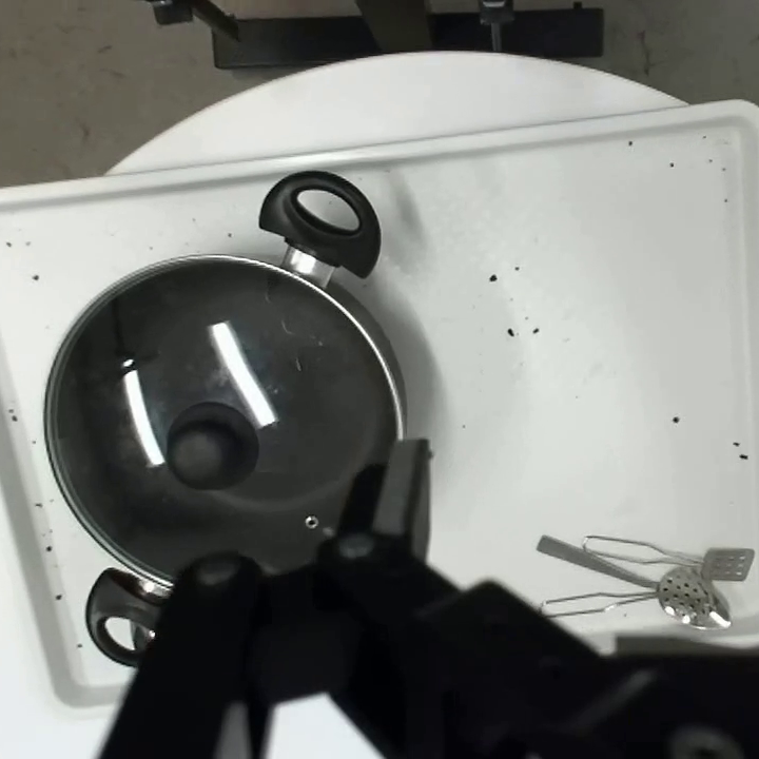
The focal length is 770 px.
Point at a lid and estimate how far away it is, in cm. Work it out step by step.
Position in the image: (291, 389)
Opposite edges: (49, 459), (387, 375)
Apparent size = √((387 - 49)² + (459 - 375)²) = 348 px
Real size ≈ 25.3 cm
Depth = focal length · real size / apparent size = 770 · 25.3 / 348 = 56.0 cm
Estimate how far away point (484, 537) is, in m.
0.653
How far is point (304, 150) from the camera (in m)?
0.590
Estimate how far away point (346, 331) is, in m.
0.573
